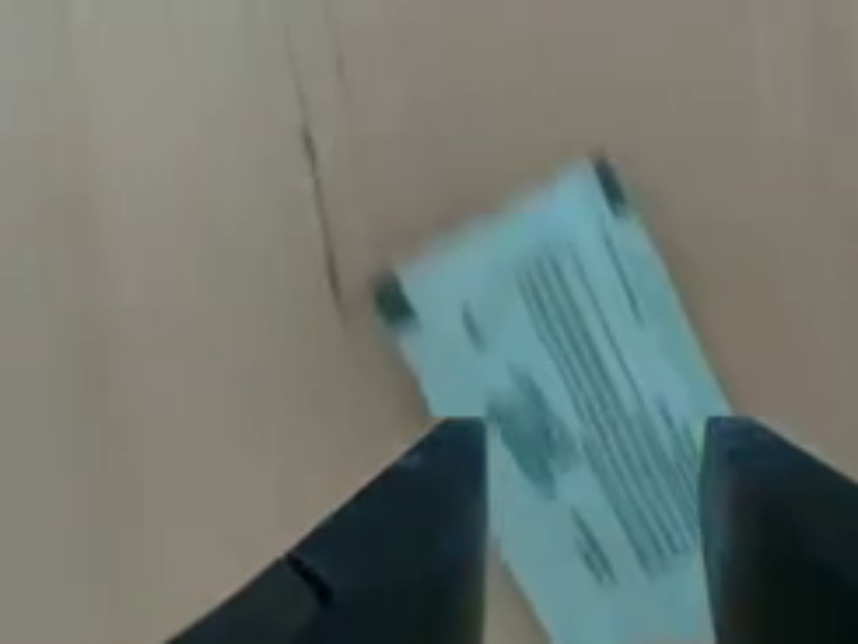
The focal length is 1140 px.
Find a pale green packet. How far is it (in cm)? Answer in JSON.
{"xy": [534, 313], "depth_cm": 13.9}
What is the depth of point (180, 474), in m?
0.14
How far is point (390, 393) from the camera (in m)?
0.14
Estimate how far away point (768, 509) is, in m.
0.09
